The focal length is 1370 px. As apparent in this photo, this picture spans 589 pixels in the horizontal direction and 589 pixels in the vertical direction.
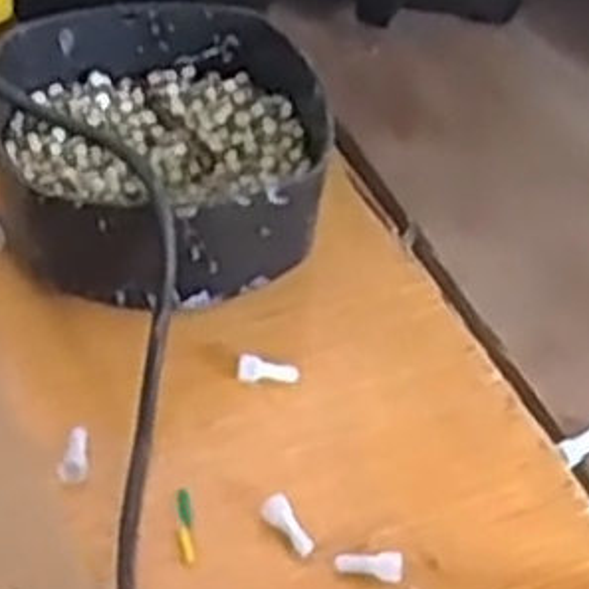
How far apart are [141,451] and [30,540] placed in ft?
0.164

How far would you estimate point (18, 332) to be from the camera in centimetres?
47.1

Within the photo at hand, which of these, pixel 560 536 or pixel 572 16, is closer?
pixel 560 536

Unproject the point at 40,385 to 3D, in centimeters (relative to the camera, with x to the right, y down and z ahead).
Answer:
(-8.5, 3.0, 45.4)

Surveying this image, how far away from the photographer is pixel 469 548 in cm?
41.9

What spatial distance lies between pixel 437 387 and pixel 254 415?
0.215ft

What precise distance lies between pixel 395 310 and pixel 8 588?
0.180 meters

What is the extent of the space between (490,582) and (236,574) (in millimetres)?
76

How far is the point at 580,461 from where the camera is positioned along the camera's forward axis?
0.453m

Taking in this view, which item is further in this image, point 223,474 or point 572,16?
point 572,16

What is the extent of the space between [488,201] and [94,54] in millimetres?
165

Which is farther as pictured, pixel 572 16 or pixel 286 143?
pixel 572 16

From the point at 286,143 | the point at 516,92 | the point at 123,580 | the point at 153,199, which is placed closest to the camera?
the point at 123,580

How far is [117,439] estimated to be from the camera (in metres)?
0.437

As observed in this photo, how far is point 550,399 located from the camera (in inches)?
18.66

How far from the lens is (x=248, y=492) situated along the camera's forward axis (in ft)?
1.403

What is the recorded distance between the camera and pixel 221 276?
18.60 inches

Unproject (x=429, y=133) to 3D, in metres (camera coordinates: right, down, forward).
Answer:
(0.056, -0.066, 0.582)

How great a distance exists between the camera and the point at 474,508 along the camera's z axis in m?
0.432

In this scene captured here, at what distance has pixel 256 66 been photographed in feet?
1.772

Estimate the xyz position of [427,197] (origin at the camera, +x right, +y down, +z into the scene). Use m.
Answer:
(0.052, -0.038, 0.549)

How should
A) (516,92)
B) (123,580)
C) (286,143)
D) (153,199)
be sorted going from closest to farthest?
(123,580)
(153,199)
(286,143)
(516,92)

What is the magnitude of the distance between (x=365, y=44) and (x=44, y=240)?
22.0 cm
